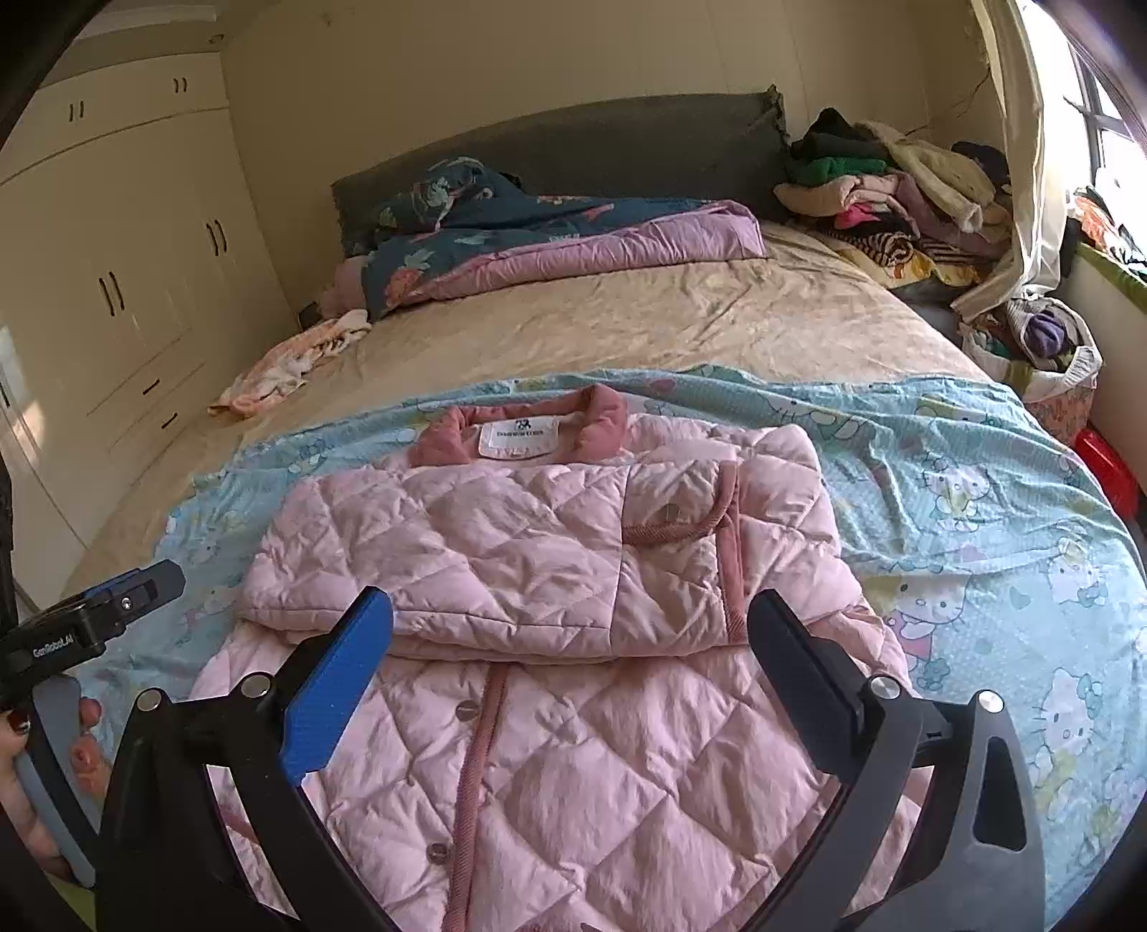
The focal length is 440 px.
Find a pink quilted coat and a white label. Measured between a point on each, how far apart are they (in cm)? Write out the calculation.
Pink quilted coat: at (545, 567), depth: about 27.2 cm
White label: at (518, 438), depth: about 47.1 cm
Gap in the image plane: about 10.4 cm
Depth gap = 47.1 - 27.2 = 19.9 cm
Total distance = sqrt(gap in the image plane^2 + depth gap^2) = sqrt(10.4^2 + 19.9^2) = 22.5 cm
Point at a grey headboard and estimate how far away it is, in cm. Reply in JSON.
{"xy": [610, 151], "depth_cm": 146.6}
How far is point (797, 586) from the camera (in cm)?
24.1
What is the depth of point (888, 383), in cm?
45.5
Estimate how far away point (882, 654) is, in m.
0.197
